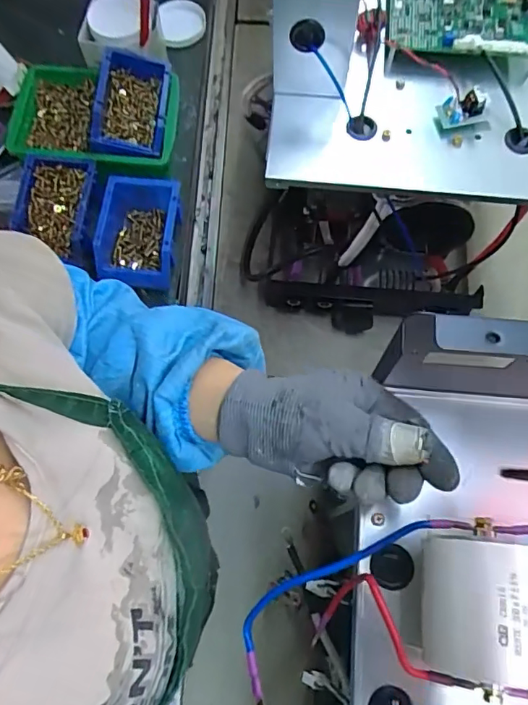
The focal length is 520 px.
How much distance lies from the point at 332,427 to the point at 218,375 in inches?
3.94

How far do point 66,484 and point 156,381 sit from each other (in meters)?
0.104

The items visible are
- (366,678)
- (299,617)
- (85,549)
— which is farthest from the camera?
(299,617)

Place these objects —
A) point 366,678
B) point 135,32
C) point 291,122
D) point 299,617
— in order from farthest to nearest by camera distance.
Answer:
point 135,32, point 299,617, point 291,122, point 366,678

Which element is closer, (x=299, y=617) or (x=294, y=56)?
(x=294, y=56)

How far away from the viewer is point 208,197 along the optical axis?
85.5 cm

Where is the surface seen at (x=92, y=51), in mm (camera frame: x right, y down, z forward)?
(-261, -457, 783)

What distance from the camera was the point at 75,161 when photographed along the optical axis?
757 millimetres

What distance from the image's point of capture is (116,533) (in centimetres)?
27.5

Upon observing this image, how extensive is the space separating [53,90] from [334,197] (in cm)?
49.5

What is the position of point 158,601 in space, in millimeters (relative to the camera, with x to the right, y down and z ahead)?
(-56, 133, 275)

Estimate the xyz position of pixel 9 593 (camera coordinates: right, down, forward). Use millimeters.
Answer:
(-104, 98, 210)

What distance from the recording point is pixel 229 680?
2.105 ft

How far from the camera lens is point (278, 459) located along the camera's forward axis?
1.076ft

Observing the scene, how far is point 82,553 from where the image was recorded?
25.3 cm

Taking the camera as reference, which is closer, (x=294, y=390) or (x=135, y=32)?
(x=294, y=390)

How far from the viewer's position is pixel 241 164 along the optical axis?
35.24 inches

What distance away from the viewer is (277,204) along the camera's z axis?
2.630 feet

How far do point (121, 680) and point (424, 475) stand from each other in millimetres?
189

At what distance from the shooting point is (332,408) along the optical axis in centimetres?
30.7

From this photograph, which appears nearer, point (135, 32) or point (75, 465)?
point (75, 465)

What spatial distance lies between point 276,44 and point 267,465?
0.373 m

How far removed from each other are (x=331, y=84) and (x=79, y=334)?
0.325 metres
